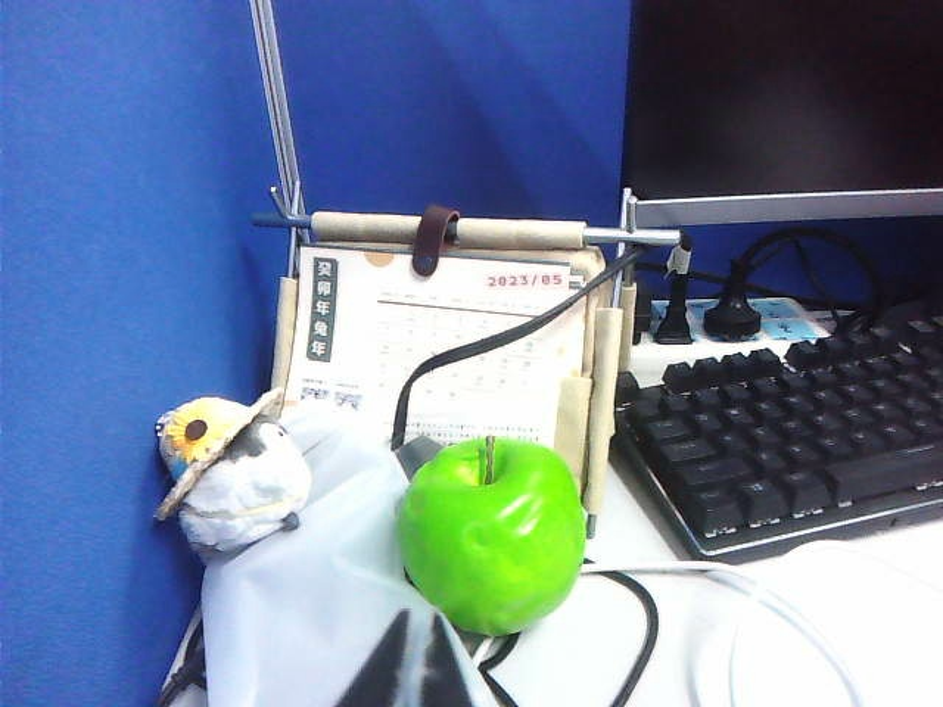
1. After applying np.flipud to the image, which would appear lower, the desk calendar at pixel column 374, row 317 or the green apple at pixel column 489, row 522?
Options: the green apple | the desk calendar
the desk calendar
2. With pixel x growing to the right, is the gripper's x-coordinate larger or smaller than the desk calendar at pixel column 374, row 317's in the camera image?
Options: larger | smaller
larger
